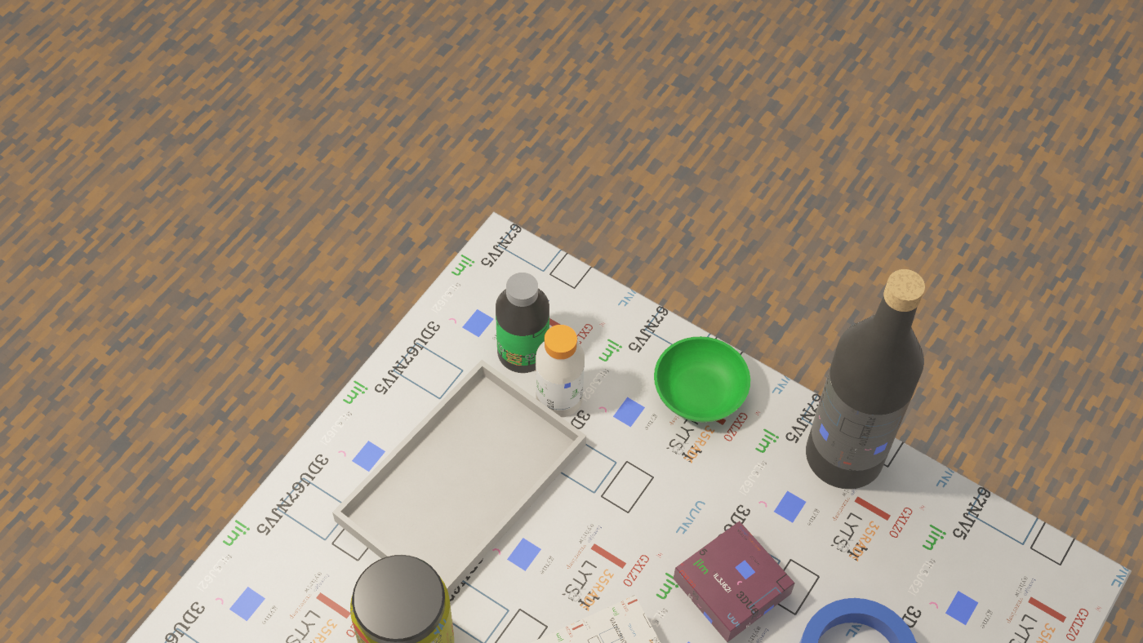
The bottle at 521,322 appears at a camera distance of 1.51 metres.
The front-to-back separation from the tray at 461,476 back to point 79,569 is 0.79 metres.
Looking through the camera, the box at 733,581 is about 1.45 metres away.
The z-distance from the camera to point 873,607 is 1.44 metres.
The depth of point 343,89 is 2.79 metres.
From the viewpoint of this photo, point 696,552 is 1.46 metres away.
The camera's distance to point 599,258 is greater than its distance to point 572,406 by 1.07 metres.
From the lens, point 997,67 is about 2.85 metres away.
